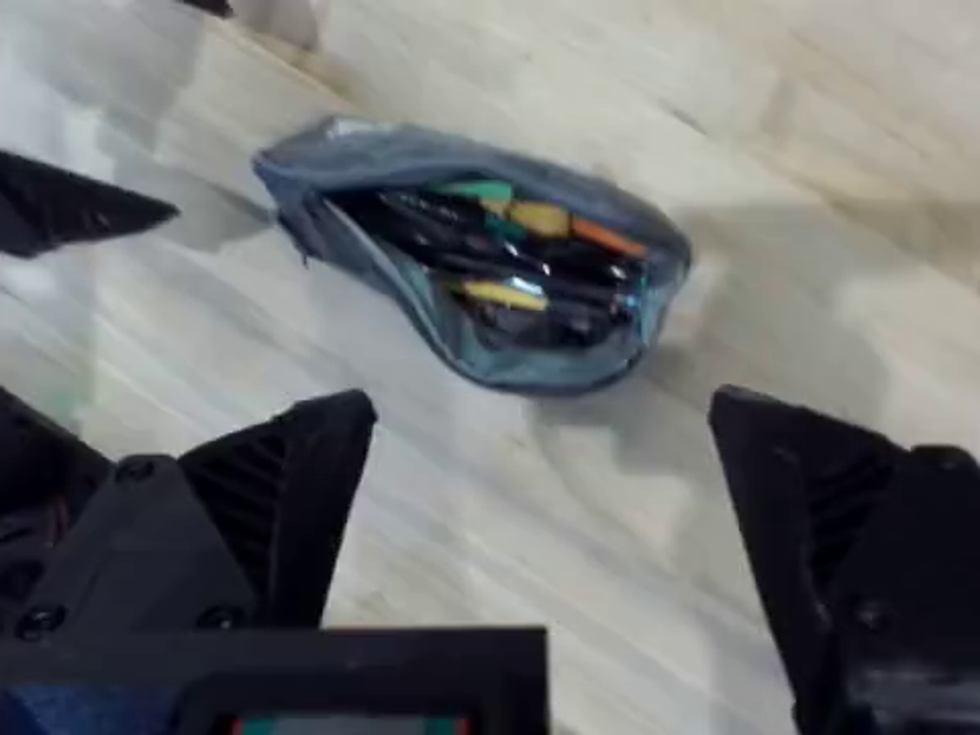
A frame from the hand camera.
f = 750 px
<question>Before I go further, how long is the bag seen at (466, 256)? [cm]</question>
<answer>21.3 cm</answer>
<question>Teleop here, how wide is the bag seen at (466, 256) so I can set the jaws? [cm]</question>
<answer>9.7 cm</answer>
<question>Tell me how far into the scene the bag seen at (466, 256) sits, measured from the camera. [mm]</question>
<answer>410 mm</answer>
